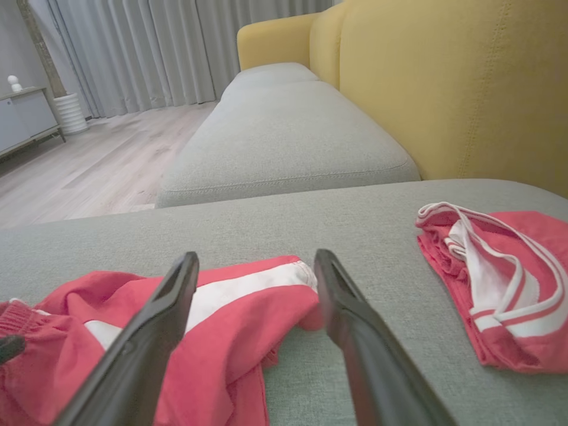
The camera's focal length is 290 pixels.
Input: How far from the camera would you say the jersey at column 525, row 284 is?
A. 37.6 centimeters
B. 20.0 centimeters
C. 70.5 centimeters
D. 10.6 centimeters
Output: B
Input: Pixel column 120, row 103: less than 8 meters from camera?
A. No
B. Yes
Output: B
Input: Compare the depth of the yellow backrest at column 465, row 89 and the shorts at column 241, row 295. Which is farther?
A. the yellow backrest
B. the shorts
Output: A
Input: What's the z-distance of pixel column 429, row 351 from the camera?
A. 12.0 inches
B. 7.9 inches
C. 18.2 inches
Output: B
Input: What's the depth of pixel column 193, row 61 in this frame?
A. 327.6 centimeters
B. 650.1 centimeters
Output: A
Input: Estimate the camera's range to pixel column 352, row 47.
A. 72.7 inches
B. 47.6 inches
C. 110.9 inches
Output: B
